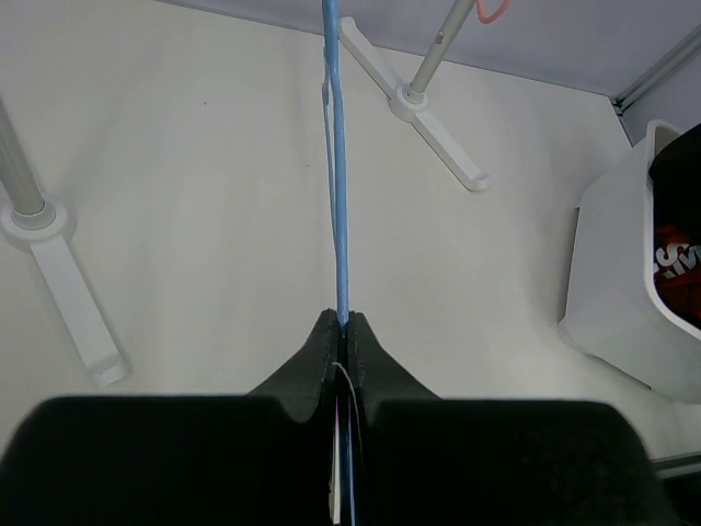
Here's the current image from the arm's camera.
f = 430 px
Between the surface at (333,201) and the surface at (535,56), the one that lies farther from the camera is the surface at (535,56).
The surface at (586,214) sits 66.7 cm from the camera.
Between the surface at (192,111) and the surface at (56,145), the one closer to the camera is the surface at (56,145).
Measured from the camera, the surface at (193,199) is 50.8 cm away.
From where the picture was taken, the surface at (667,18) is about 79.1 cm away.
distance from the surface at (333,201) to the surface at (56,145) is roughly 32.8 cm
